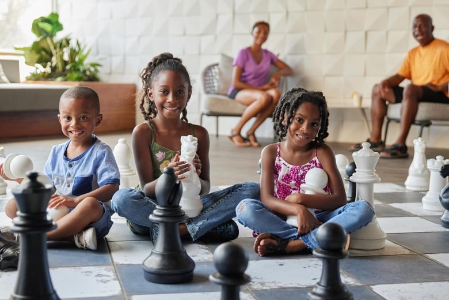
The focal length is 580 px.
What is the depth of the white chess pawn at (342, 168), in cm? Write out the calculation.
Opposite edges: (338, 153), (344, 179)
True span ≈ 11.9 cm
Span in pixels = √((344 − 338)² + (179 − 153)²) = 27 px
Distance = focal length × true span / span in pixels = 580 × 11.9 / 27 = 255.6 cm
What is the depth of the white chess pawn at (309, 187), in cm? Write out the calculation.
Opposite edges: (322, 169), (296, 227)
True span ≈ 22.4 cm
Span in pixels = √((322 − 296)² + (227 − 169)²) = 64 px
Distance = focal length × true span / span in pixels = 580 × 22.4 / 64 = 203.0 cm
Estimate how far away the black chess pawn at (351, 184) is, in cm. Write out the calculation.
Opposite edges: (350, 162), (350, 202)
True span ≈ 17.2 cm
Span in pixels = 202 − 162 = 40 px
Distance = focal length × true span / span in pixels = 580 × 17.2 / 40 = 249.4 cm
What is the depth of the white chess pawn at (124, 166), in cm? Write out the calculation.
Opposite edges: (119, 138), (129, 187)
True span ≈ 24.3 cm
Span in pixels = √((129 − 119)² + (187 − 138)²) = 50 px
Distance = focal length × true span / span in pixels = 580 × 24.3 / 50 = 281.9 cm
